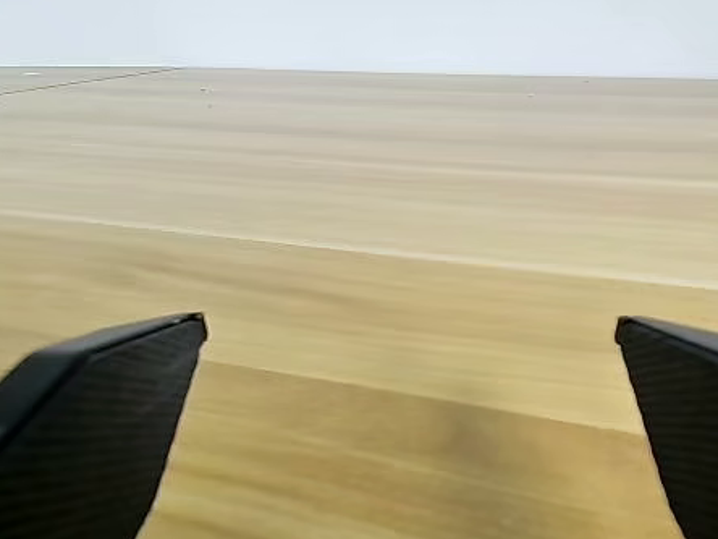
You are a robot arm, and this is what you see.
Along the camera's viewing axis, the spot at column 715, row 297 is 180 millimetres out.
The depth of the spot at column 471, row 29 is 526 millimetres.
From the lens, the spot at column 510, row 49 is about 524 millimetres away.
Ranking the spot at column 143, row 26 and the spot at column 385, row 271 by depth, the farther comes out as the spot at column 143, row 26.
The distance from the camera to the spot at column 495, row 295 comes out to 191 millimetres.
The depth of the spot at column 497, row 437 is 131 millimetres.
